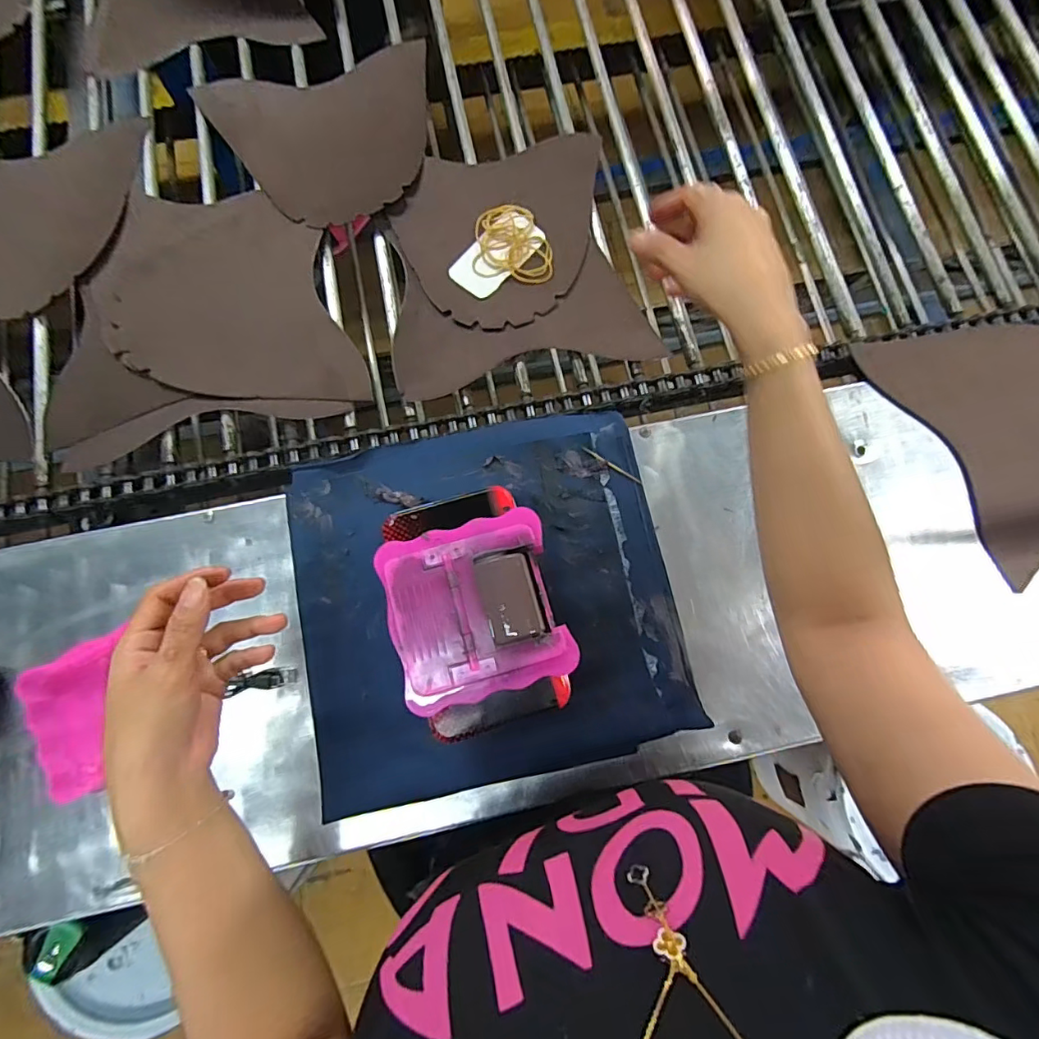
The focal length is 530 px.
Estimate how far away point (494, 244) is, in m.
0.549
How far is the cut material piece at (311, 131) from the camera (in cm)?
57.8
